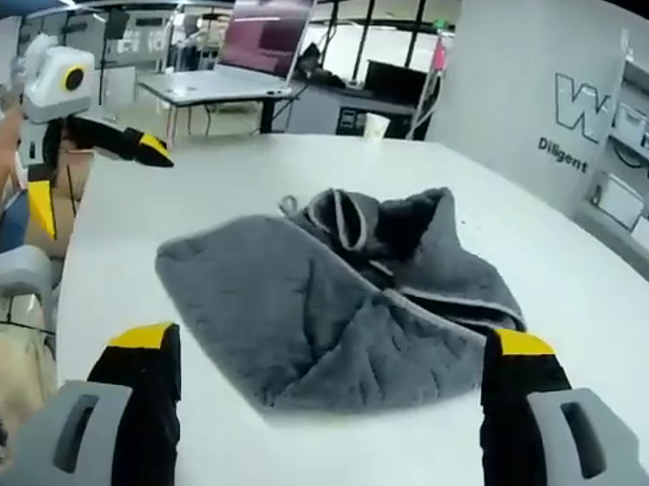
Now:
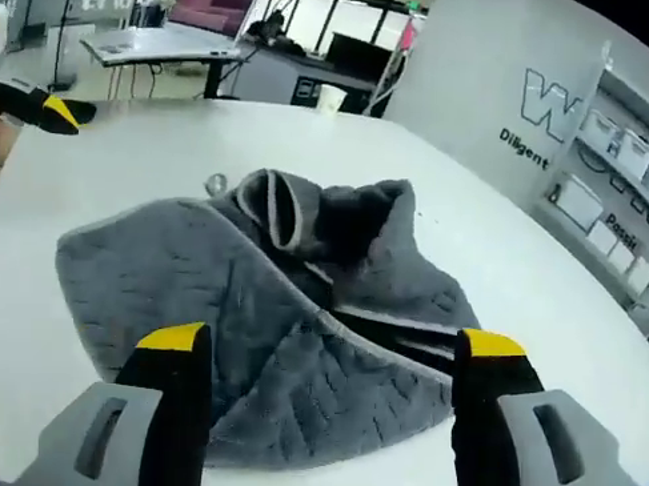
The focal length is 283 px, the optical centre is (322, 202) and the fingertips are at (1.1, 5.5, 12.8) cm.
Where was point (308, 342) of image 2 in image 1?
[378, 312]
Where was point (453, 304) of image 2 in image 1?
[493, 284]
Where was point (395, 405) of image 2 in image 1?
[448, 361]
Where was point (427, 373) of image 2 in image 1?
[473, 337]
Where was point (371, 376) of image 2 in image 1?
[427, 339]
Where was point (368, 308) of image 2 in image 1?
[423, 289]
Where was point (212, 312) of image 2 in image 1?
[298, 296]
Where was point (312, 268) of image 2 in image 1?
[376, 264]
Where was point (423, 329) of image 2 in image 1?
[468, 305]
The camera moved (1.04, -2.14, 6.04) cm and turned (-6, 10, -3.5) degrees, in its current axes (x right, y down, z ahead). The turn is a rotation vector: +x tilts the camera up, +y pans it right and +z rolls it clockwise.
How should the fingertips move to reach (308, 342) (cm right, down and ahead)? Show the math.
In image 1: (378, 312)
Lens distortion: small
Without the rotation = (378, 312) rotated by (6, -10, 3.5) degrees = (321, 279)
Parallax in y = 279 − 342 = -63 px
Pixels from centre = 279 − 202 = 77 px
Depth = (focal length × move down − pixels from centre × move ahead) / parallax = (283 × (-2.14) − 77 × 6.04) / (-63) = (-605.62 − 465.08) / (-63) = -1070.7 / (-63) = 17.0 cm
Right of the camera ≈ -0.9 cm
Down from the camera ≈ 9.2 cm
Offset = (right, down, depth) − fingertips = (-0.9, 9.2, 17.0) − (1.1, 5.5, 12.8) = (-2.0, 3.7, 4.2) cm
Between the fingers? no
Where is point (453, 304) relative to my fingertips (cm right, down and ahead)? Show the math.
In image 1: (493, 284)
Lens distortion: too large to triangulate
Estimated depth ≈ 20.7 cm
Right of the camera ≈ 10.9 cm
Down from the camera ≈ 8.5 cm
Offset = (right, down, depth) − fingertips = (10.9, 8.5, 20.7) − (1.1, 5.5, 12.8) = (9.8, 3.0, 7.9) cm
Between the fingers? no
